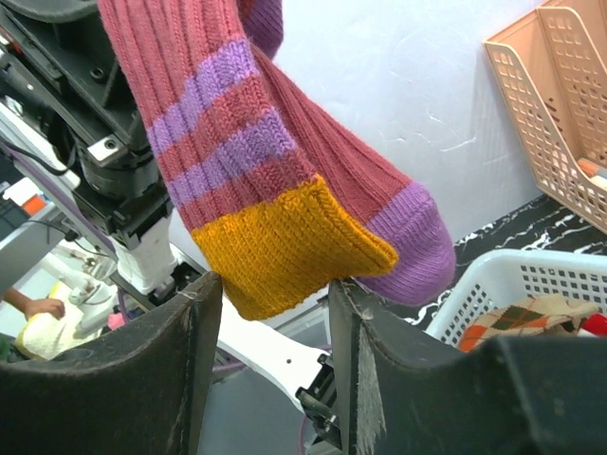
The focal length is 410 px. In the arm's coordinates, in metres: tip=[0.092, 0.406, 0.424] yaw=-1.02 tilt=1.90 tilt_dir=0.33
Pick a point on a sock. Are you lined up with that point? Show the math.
Sock: pixel (281, 241)
Spot straight below the gripper: (273, 280)
Offset right in the picture: about 0.016 m
Offset up in the picture: about -0.017 m (measured parallel to the ground, though from here the point appears above the landing spot)
Picture right, in the arm's axes = (cos(yaw), sin(yaw)) = (cos(-1.02), sin(-1.02)) = (0.523, -0.852)
Picture up, in the arm's axes = (-sin(yaw), cos(yaw)) = (0.852, 0.523)
Move = offset right * picture right + offset up * picture up = 0.016 * (0.523, -0.852) + (-0.017) * (0.852, 0.523) = (-0.006, -0.023) m
Target = tip + move = (0.092, 0.406) + (-0.006, -0.023) = (0.086, 0.383) m
Distance to move = sqrt((-0.006)^2 + (-0.023)^2) = 0.024 m
Lined up (within 0.02 m)? 0.024 >= 0.02, so no
